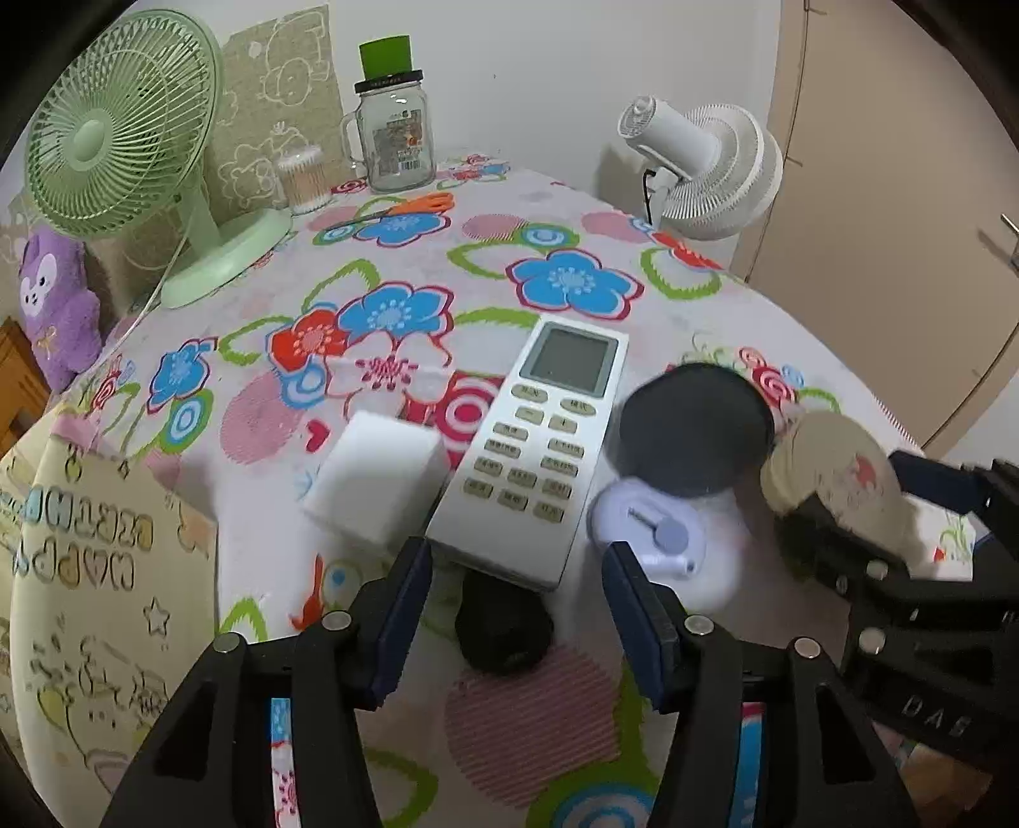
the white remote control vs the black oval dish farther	black oval dish
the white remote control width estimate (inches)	1.7
